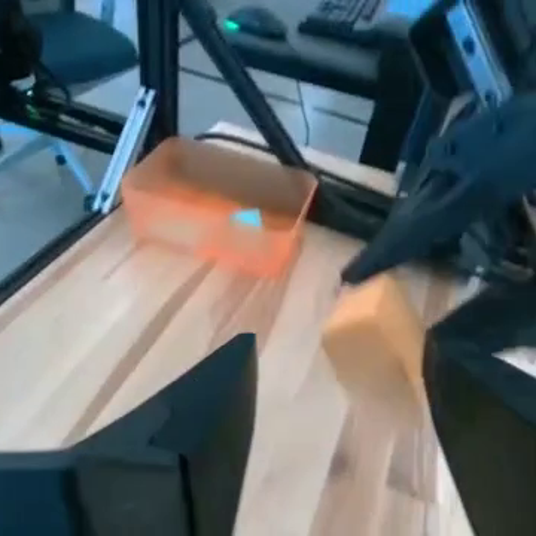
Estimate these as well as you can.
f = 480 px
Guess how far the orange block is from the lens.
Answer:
126 millimetres
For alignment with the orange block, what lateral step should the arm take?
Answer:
10 millimetres to the right
